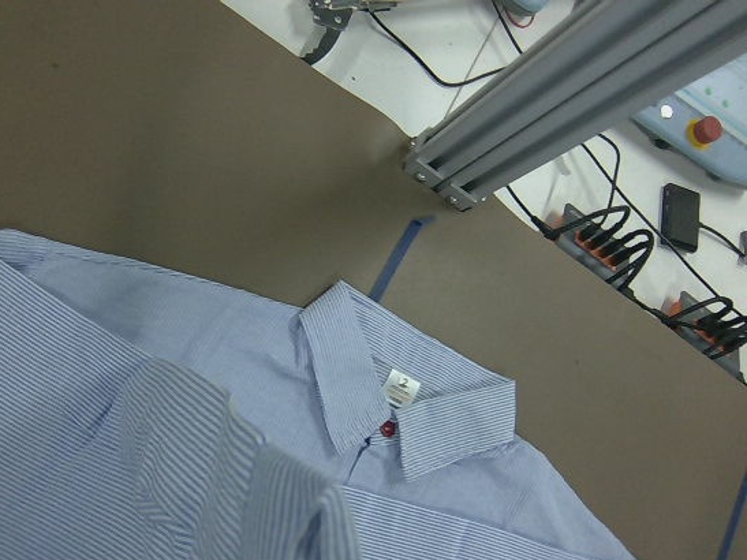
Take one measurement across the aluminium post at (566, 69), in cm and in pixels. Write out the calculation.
True size ≈ 6.6 cm
Opposite edges: (547, 35), (602, 131)
Size in pixels = sqrt((602 - 547)^2 + (131 - 35)^2) = 111 px
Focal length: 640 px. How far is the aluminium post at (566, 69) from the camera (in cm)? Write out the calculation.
Distance = focal length * true size / size in pixels = 640 * 6.6 / 111 = 38.1 cm
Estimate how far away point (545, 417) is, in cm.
52.1
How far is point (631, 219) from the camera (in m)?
0.701
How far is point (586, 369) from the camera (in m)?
0.540
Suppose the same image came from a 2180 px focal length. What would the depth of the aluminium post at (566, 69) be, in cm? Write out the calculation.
Distance = focal length * true size / size in pixels = 2180 * 6.6 / 111 = 129.6 cm
